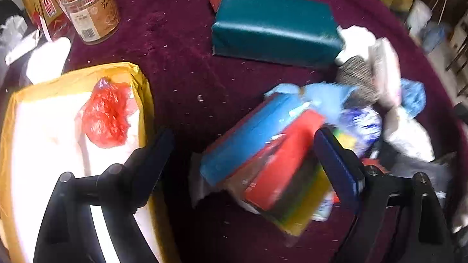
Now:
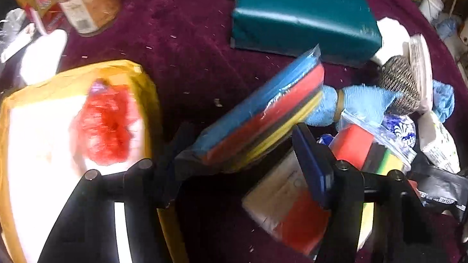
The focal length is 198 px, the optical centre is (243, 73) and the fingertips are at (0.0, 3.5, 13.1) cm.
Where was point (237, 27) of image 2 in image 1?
[216, 37]
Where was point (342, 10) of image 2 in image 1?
[305, 20]
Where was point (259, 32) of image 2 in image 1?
[234, 41]
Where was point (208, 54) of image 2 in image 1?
[193, 60]
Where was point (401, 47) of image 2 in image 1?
[366, 51]
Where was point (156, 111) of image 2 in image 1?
[150, 104]
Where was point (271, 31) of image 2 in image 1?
[244, 40]
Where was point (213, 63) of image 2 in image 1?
[197, 68]
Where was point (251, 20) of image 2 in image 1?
[226, 31]
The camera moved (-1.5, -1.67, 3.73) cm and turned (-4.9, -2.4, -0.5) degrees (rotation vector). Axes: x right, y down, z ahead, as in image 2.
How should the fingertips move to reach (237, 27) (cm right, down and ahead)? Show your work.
Match in image 1: (216, 37)
Lens distortion: small
With the camera's turn undone = (216, 37) rotated by (4.9, 2.4, 0.5) degrees = (224, 19)
Parallax in x = 224 - 237 = -13 px
Pixels from centre = 224 - 243 = -19 px
Depth = (focal length * move right - pixels from centre * move ahead) / parallax = (198 * (-1.5) - (-19) * 3.73) / (-13) = (-297 - (-70.87)) / (-13) = -226.13 / (-13) = 17.4 cm
Right of the camera: about -0.5 cm
Down from the camera: about -4.2 cm
From the fingertips = (right, down, depth) - fingertips = (-0.5, -4.2, 17.4) - (0.0, 3.5, 13.1) = (-0.5, -7.7, 4.3) cm
Between the fingers? no
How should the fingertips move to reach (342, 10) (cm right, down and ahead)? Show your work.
Match in image 1: (305, 20)
Lens distortion: too large to triangulate
Depth by eye: about 16.8 cm
Right of the camera: about 9.7 cm
Down from the camera: about -6.2 cm
From the fingertips = (right, down, depth) - fingertips = (9.7, -6.2, 16.8) - (0.0, 3.5, 13.1) = (9.7, -9.7, 3.7) cm
Between the fingers? no
